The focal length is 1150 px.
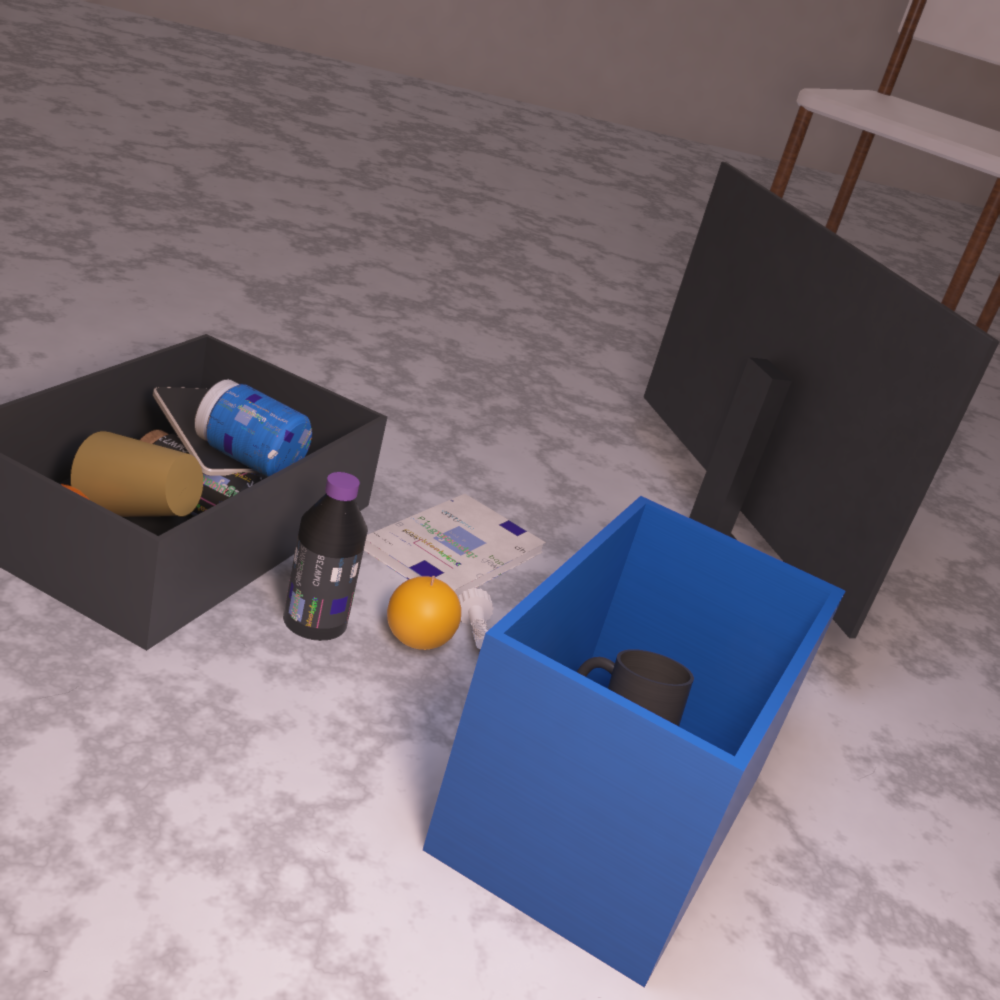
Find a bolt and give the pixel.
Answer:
[476,612]

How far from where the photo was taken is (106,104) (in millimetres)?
2611

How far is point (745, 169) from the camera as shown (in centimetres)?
381.5

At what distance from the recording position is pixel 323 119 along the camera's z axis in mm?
2990

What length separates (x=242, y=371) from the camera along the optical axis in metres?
1.369

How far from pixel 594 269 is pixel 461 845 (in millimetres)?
1710

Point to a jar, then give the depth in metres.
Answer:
(252, 427), 1.168 metres

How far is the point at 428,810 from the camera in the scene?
960mm

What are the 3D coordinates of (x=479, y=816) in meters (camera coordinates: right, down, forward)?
(-0.016, 0.242, 0.878)

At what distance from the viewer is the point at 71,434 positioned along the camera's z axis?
1.227 meters

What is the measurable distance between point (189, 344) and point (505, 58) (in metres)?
2.816

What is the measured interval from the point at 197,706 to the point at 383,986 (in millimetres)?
312

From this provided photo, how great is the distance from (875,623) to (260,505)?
2.516 feet

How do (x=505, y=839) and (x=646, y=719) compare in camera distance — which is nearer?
(x=646, y=719)

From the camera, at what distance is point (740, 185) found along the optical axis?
1.369 m

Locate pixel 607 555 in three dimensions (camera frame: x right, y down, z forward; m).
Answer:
(0.094, 0.049, 1.004)

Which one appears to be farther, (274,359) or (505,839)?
(274,359)

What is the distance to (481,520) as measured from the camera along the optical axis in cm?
136.7

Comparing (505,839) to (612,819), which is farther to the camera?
(505,839)
